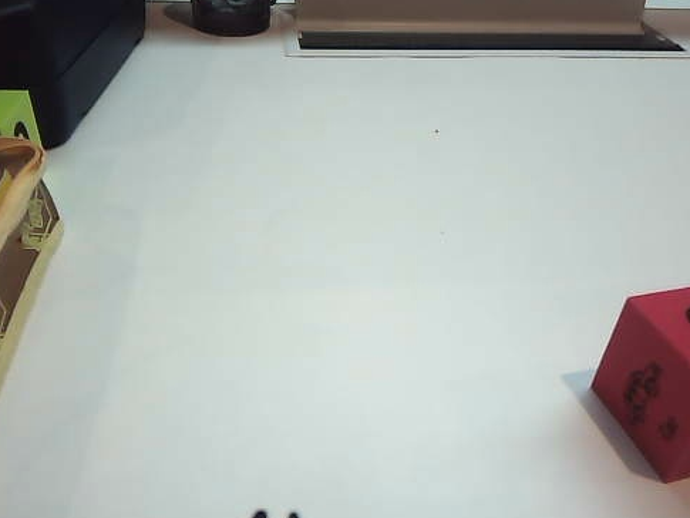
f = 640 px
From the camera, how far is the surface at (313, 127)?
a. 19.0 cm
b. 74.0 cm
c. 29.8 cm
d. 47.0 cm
d
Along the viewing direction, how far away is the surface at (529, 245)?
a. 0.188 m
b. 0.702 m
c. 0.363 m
c
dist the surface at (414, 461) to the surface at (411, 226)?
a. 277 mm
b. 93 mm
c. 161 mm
c
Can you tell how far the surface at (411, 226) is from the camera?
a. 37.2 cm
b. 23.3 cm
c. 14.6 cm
a
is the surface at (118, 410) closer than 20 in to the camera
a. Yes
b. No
a
